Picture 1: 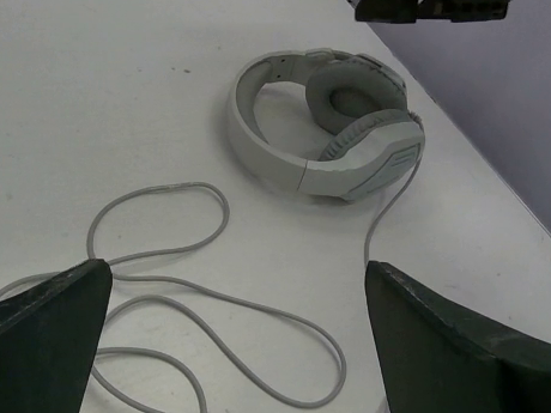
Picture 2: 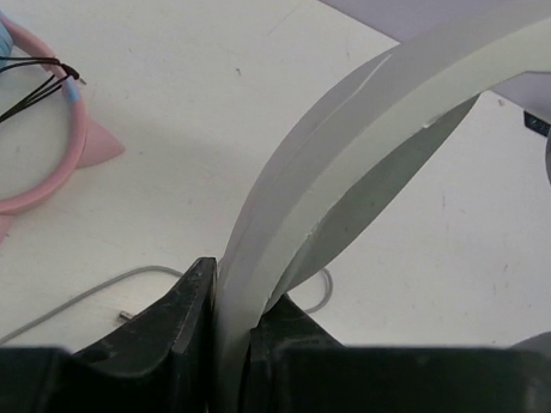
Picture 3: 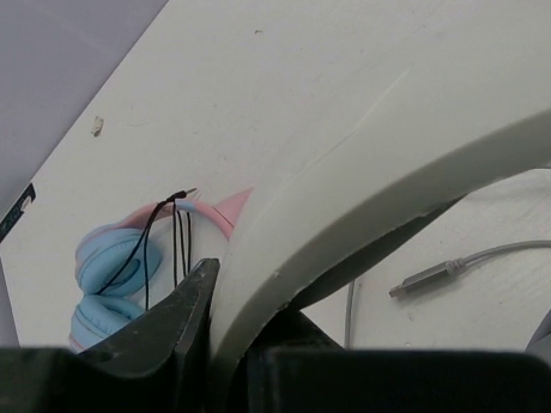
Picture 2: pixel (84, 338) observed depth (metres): 0.397
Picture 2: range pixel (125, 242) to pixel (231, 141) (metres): 0.166
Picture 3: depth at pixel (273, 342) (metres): 0.083
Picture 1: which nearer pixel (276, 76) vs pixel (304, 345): pixel (304, 345)
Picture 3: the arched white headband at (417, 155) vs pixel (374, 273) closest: arched white headband at (417, 155)
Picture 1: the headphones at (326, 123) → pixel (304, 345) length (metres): 0.278
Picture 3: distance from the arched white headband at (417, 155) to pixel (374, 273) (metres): 0.313
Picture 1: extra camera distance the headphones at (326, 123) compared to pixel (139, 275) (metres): 0.202
